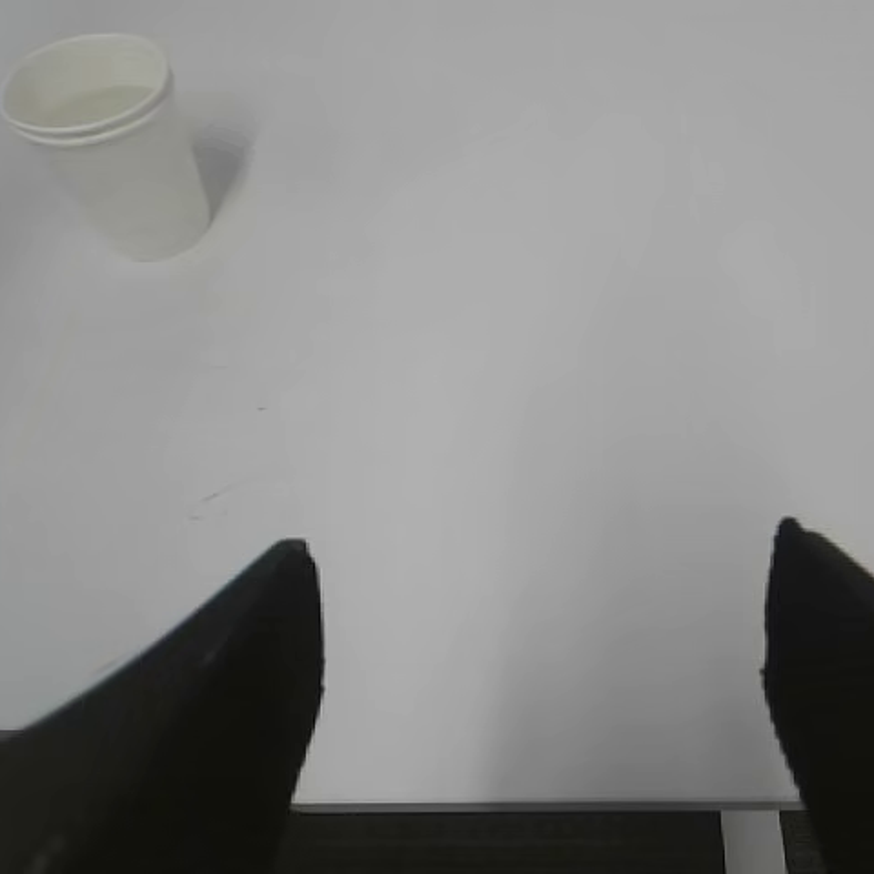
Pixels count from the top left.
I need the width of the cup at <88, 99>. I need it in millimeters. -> Best guess: 61mm.
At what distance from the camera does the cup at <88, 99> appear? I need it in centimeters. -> 41cm or so.
